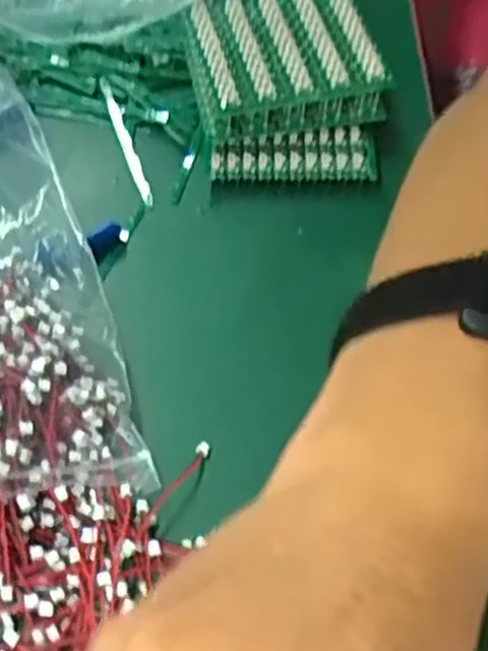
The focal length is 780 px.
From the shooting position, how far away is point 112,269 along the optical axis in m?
0.36

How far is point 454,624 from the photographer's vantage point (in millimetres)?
158

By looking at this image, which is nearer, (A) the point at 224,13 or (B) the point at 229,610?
(B) the point at 229,610

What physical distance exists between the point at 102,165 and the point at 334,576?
302mm

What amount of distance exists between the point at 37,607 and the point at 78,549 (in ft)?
0.08

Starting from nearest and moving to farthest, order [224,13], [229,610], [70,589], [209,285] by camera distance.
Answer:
[229,610] → [70,589] → [209,285] → [224,13]

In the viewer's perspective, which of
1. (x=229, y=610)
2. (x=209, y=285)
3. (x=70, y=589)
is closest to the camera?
(x=229, y=610)

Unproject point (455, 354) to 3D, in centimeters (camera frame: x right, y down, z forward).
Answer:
(5.4, 0.8, 20.0)

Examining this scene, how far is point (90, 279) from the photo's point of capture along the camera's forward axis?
336 millimetres

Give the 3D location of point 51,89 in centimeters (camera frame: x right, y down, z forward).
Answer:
(-10.4, -12.7, 42.9)

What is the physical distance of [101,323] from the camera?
327mm

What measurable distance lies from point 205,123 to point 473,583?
279 mm

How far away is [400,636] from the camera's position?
145mm

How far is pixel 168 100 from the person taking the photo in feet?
1.39

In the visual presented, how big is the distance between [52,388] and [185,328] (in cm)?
7.8

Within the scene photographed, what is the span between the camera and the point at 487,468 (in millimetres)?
181

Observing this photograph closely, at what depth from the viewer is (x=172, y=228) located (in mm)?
380

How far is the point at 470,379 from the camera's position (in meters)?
0.20

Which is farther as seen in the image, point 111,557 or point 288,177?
point 288,177

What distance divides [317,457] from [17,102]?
265 millimetres

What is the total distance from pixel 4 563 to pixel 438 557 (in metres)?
0.16

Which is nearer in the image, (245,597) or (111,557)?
(245,597)

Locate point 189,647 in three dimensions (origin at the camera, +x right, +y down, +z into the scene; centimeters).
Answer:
(-0.9, 5.6, 13.1)
